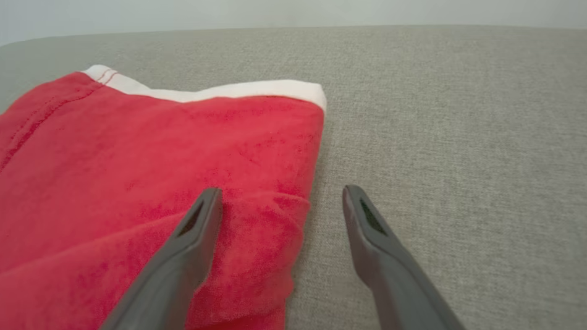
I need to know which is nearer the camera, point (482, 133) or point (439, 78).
point (482, 133)
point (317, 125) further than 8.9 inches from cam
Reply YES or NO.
NO
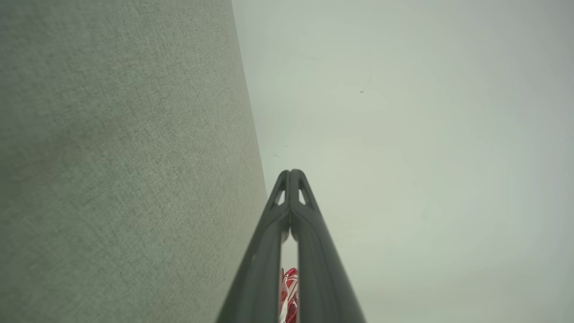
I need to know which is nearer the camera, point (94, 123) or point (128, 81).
point (94, 123)
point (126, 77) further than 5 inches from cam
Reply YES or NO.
YES
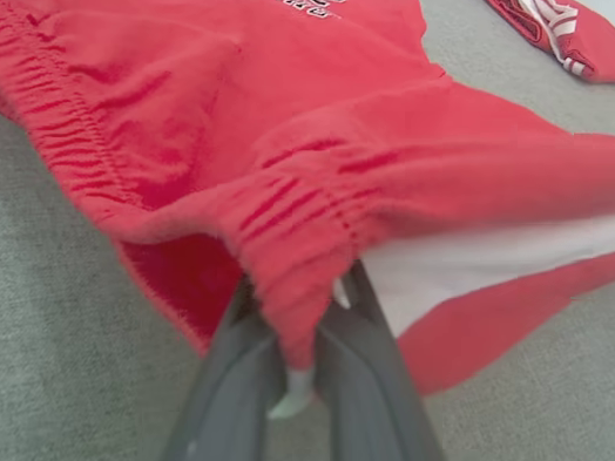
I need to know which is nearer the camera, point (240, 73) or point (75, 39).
point (75, 39)
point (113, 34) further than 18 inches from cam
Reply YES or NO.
NO
